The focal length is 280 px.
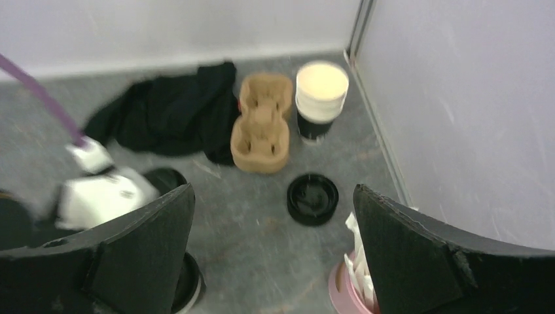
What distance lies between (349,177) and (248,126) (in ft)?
0.747

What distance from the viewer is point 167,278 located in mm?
112

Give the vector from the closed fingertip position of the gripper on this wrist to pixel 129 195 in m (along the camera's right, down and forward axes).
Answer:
(-0.110, 0.012, 0.065)

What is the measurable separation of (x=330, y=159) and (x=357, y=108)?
0.160 m

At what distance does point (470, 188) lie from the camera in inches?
16.61

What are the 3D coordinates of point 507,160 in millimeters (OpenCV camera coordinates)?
(293, 3, 355)

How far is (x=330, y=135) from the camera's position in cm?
62.6

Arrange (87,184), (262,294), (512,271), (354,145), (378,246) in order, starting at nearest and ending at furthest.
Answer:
1. (512,271)
2. (378,246)
3. (87,184)
4. (262,294)
5. (354,145)

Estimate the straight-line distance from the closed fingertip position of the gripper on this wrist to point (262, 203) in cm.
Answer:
40.5

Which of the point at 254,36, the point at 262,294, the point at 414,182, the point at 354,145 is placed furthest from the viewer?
the point at 254,36

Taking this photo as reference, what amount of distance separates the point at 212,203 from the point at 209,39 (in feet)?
1.388

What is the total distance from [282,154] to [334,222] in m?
0.162

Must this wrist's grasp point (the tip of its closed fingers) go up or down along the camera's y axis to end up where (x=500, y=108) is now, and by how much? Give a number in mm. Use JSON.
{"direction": "up", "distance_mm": 80}

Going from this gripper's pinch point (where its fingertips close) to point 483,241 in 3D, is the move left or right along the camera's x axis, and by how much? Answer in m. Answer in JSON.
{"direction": "right", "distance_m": 0.057}

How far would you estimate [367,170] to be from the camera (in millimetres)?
584

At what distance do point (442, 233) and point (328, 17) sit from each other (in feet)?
2.393

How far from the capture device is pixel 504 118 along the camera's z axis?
35.2 centimetres

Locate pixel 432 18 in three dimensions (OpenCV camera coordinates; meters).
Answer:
(0.258, -0.229, 0.461)

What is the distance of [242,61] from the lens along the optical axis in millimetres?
741

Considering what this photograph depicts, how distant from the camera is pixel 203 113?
57.0 centimetres

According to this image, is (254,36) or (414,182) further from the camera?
(254,36)

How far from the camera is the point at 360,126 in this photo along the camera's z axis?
641 mm

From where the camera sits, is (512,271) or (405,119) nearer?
(512,271)

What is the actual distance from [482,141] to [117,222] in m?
0.452

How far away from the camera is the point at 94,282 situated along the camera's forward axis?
6.8cm

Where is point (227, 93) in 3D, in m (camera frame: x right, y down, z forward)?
(-0.105, -0.140, 0.613)
